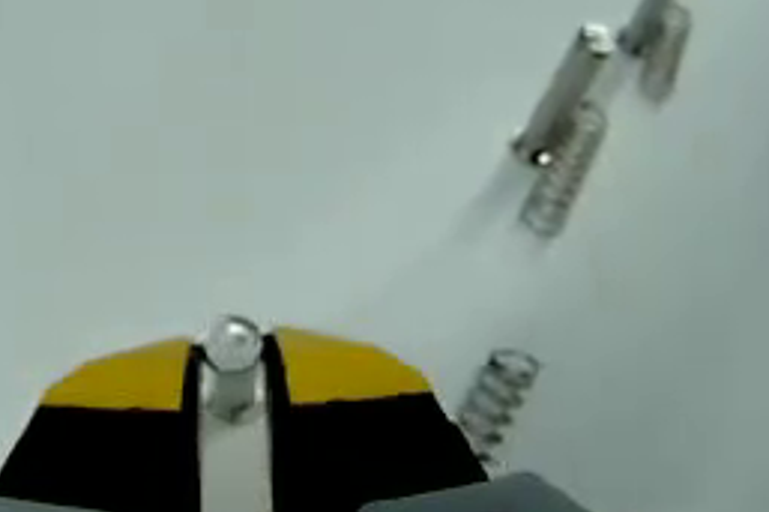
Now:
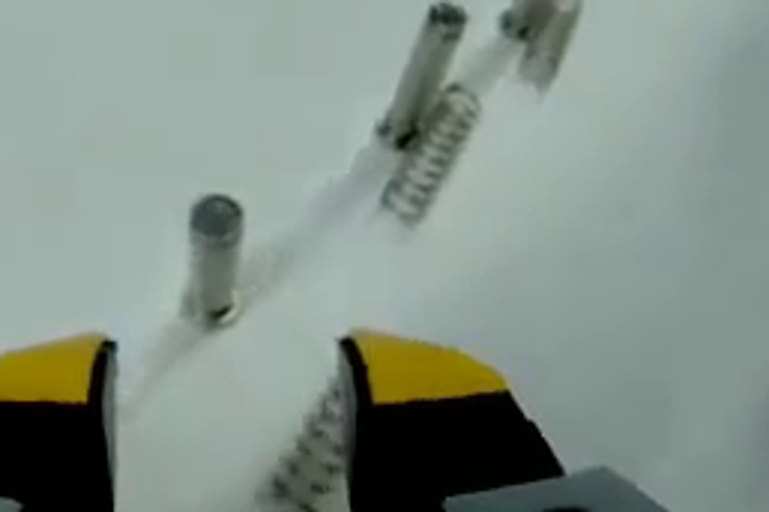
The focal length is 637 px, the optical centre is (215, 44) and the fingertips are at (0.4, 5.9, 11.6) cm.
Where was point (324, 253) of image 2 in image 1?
[465, 267]
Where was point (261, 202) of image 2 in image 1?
[399, 215]
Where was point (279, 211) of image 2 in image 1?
[420, 224]
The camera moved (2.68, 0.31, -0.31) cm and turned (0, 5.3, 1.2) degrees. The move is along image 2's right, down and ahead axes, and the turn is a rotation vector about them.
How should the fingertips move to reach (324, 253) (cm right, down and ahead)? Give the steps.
Match in image 1: (465, 267)
Lens distortion: too large to triangulate
Estimated depth ≈ 18.2 cm
Right of the camera ≈ 3.3 cm
Down from the camera ≈ 6.3 cm
From the fingertips = (right, down, depth) - fingertips = (3.3, 6.3, 18.2) - (0.4, 5.9, 11.6) = (2.9, 0.4, 6.6) cm
Would closing now pinch that exact spot? no
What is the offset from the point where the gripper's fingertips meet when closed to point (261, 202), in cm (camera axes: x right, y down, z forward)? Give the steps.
Match in image 1: (399, 215)
Lens distortion: too large to triangulate
Estimated depth ≈ 19.4 cm
Right of the camera = (x - centre x) × depth / focal length = (261 - 215) × 19.4 / 637 = 1.4 cm
Down from the camera = (y - centre y) × depth / focal length = (202 - 44) × 19.4 / 637 = 4.8 cm
From the fingertips = (right, down, depth) - fingertips = (1.4, 4.8, 19.4) - (0.4, 5.9, 11.6) = (1.0, -1.1, 7.8) cm
Would closing now pinch that exact spot? no
